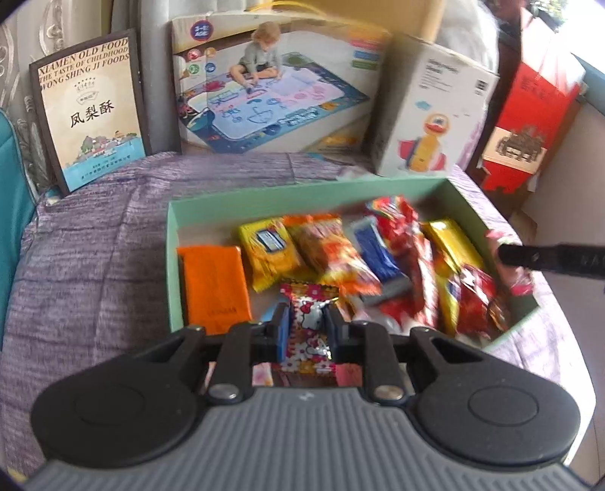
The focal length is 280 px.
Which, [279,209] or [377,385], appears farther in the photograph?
[279,209]

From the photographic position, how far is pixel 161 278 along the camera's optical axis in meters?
0.272

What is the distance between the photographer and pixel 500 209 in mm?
964

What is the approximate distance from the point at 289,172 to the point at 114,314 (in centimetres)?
31.1

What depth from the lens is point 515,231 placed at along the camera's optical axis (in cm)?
90.4

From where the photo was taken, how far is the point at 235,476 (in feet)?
0.115

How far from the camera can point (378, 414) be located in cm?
5.2

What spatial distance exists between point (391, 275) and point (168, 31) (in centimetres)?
41.8

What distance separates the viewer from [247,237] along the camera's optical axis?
296mm

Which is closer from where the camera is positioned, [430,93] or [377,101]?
[430,93]

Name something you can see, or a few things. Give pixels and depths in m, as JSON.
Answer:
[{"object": "red cartoon-cat candy", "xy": [308, 321], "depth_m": 0.142}]

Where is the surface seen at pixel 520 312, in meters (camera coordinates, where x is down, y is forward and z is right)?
(0.089, 0.272, 0.275)

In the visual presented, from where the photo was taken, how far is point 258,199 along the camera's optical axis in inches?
12.00

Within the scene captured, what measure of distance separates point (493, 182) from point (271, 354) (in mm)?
1050

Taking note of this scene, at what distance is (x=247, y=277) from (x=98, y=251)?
7.61 inches

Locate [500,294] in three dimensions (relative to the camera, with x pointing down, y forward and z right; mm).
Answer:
(68, 298, 254)

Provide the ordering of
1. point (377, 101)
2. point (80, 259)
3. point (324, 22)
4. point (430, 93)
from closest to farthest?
point (80, 259)
point (324, 22)
point (430, 93)
point (377, 101)

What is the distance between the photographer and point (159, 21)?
0.813ft
